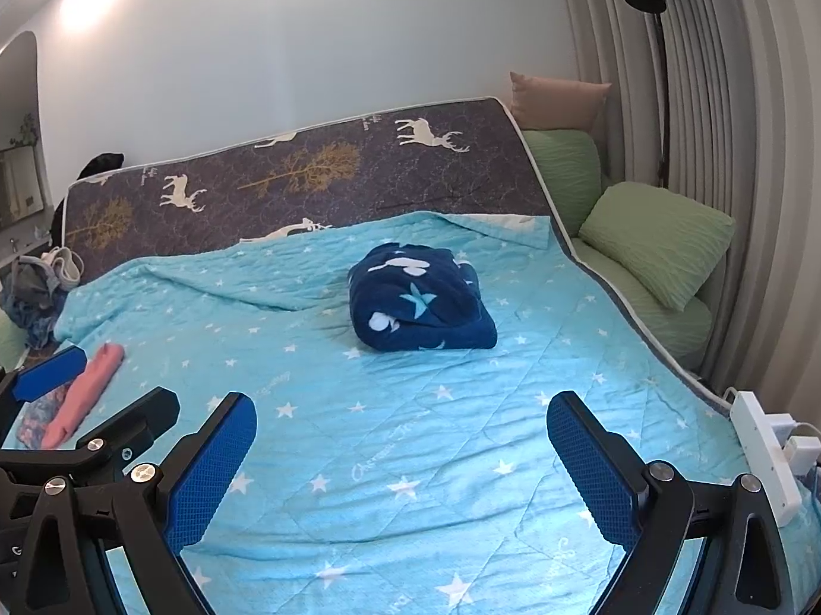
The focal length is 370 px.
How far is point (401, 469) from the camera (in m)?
0.31
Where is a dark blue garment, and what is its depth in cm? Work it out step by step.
Position in the image: (414, 298)
Edges: (349, 298), (479, 294)
Span in the image = sqrt((479 - 349)^2 + (298 - 294)^2) = 130 px
True span: about 18.8 cm
Depth = focal length * true span / span in the image = 370 * 18.8 / 130 = 53.5 cm
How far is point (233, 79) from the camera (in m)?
1.17
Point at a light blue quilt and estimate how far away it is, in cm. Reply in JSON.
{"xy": [401, 499], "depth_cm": 27.9}
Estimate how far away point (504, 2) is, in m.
1.08
